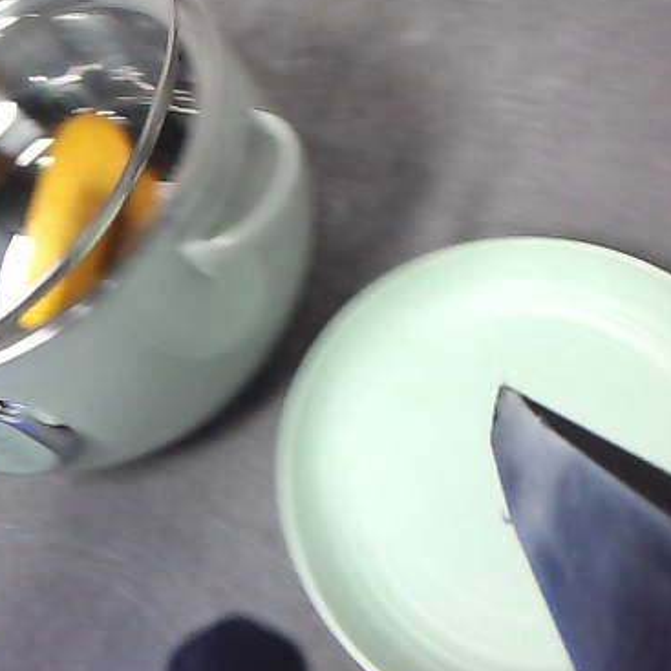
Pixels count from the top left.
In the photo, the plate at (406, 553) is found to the right of the gripper.
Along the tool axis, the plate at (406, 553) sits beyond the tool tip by 16.6 cm.
